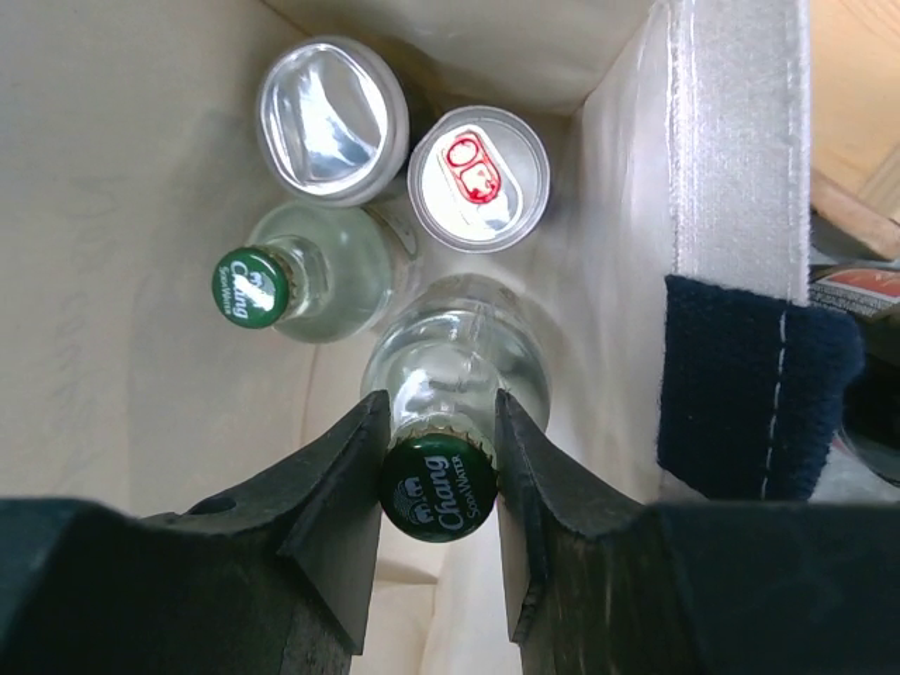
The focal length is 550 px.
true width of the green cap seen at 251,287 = 2.6 cm
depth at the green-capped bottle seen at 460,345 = 16.8 cm
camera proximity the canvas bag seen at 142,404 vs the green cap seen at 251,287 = the green cap
